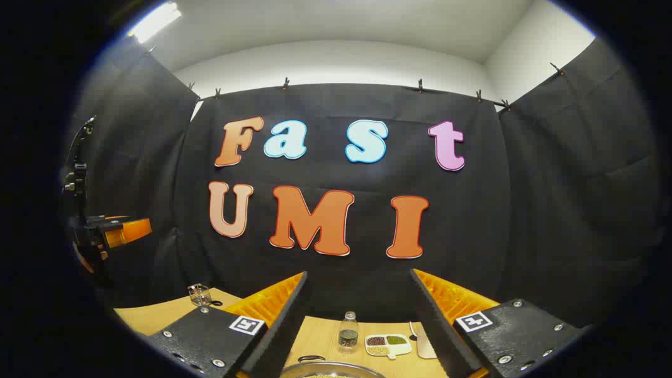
camera-to-pixel (343, 286) distance: 78.6 centimetres
pixel (420, 330) depth: 56.1 centimetres
pixel (350, 319) distance to camera: 46.3 centimetres
closer one (pixel (524, 226), pixel (290, 61)): pixel (524, 226)
depth reading for pixel (465, 156): 83.5 centimetres
pixel (481, 154) observed depth: 82.6 centimetres
